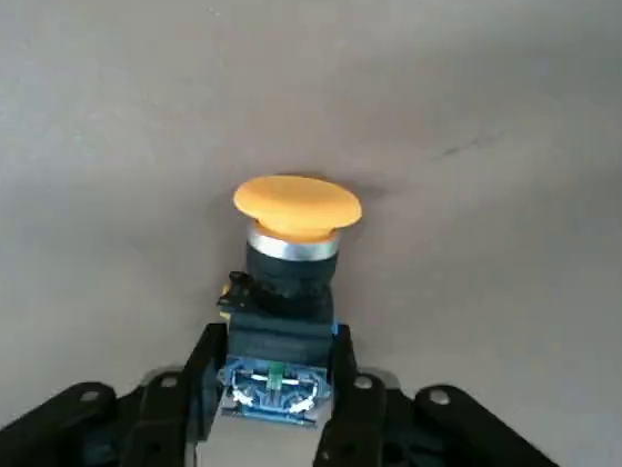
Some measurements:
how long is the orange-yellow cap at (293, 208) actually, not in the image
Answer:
Somewhere around 1.4 inches.
